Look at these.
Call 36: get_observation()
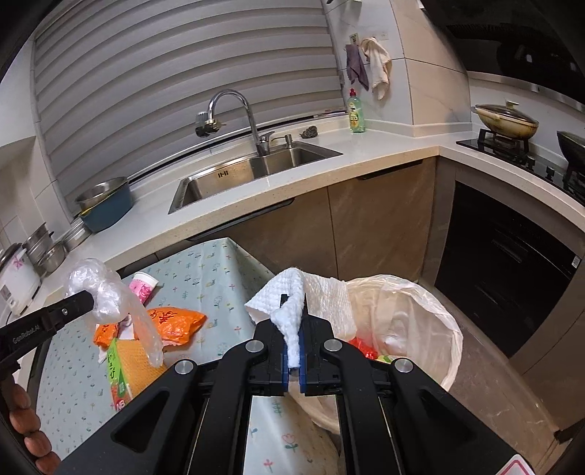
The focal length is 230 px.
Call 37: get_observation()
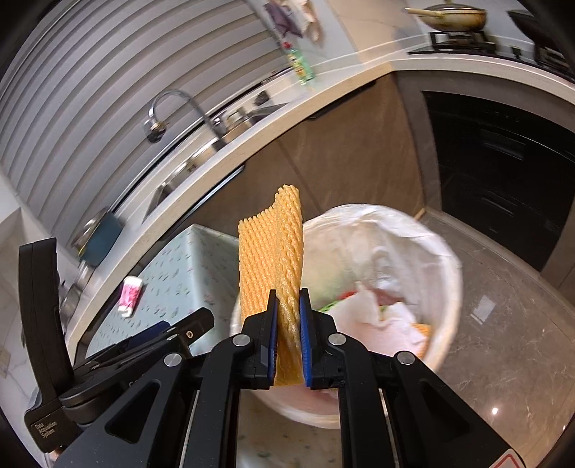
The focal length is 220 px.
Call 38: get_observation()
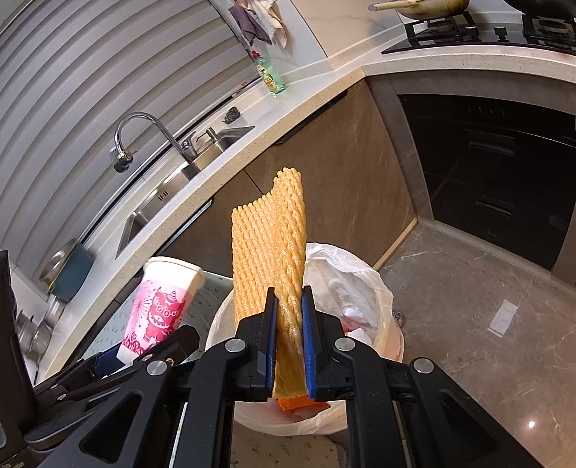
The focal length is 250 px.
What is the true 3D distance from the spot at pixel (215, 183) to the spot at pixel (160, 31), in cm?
About 92.2 cm
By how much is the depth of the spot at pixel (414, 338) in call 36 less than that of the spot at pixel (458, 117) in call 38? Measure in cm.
20.4 cm
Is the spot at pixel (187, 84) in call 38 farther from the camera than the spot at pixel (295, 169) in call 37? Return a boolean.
True
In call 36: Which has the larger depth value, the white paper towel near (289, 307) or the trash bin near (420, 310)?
The trash bin
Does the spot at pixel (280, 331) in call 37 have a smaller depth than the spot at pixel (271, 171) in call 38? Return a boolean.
True
